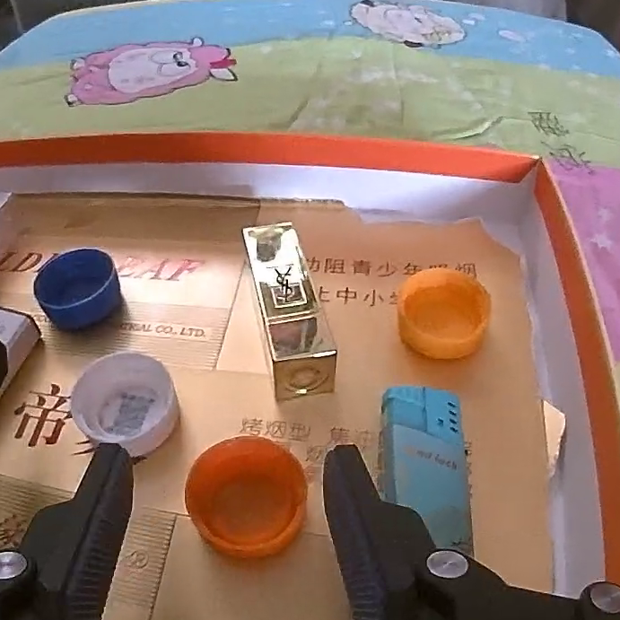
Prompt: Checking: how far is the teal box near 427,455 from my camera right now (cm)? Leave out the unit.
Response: 13

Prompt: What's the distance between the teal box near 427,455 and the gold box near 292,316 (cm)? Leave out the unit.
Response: 5

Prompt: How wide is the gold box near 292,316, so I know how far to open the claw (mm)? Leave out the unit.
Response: 17

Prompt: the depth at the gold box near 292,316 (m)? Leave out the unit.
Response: 0.16

